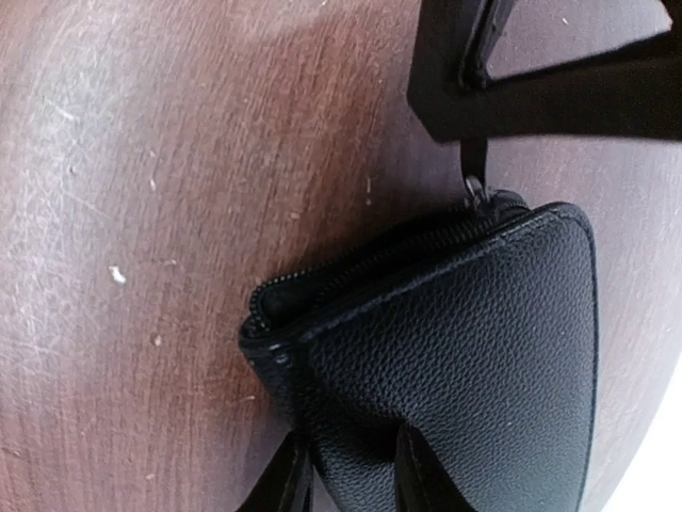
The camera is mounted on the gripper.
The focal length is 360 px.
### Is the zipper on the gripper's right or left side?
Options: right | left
right

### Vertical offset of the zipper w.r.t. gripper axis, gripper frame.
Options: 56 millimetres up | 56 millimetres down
56 millimetres up

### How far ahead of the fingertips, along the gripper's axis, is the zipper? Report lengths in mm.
21 millimetres.

